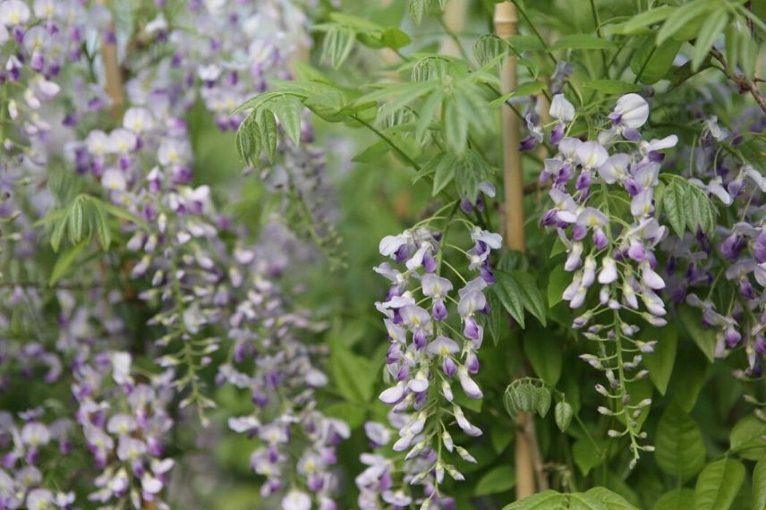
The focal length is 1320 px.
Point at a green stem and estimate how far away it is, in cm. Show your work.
Pixel: (387, 141)
Edges: (350, 115), (421, 168)
Apparent size = √((421 − 350)² + (168 − 115)²) = 89 px
Real size ≈ 5.7 cm
Depth = focal length × real size / apparent size = 1320 × 5.7 / 89 = 84.5 cm
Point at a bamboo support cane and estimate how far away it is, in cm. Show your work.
Pixel: (113, 74)
Edges: (112, 22), (118, 116)
Apparent size = √((118 − 112)² + (116 − 22)²) = 94 px
Real size ≈ 8.0 cm
Depth = focal length × real size / apparent size = 1320 × 8.0 / 94 = 112.3 cm
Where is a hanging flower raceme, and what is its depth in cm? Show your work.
Pixel: (610, 247)
Edges: (618, 102), (632, 464)
Apparent size = √((632 − 618)² + (464 − 102)²) = 362 px
Real size ≈ 21.9 cm
Depth = focal length × real size / apparent size = 1320 × 21.9 / 362 = 79.9 cm
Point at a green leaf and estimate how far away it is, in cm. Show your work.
Pixel: (679, 445)
Edges: (671, 406), (686, 480)
Apparent size = √((686 − 671)² + (480 − 406)²) = 76 px
Real size ≈ 5.3 cm
Depth = focal length × real size / apparent size = 1320 × 5.3 / 76 = 92.1 cm
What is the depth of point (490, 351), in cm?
94.3
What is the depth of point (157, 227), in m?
1.003
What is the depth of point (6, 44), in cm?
96.3
